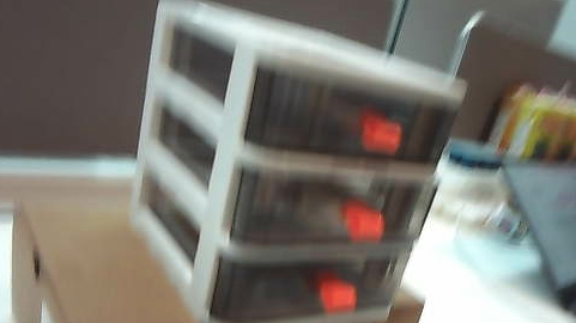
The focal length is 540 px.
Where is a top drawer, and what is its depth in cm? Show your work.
Pixel: (301, 114)
Opposite edges: (343, 155), (356, 90)
Span in pixels = sqrt((356 - 343)^2 + (155 - 90)^2) = 66 px
Real span ≈ 3.4 cm
Depth = focal length * real span / span in pixels = 540 * 3.4 / 66 = 27.8 cm
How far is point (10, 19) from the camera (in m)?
0.57
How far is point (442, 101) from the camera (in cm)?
31.2
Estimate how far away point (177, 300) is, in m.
0.31
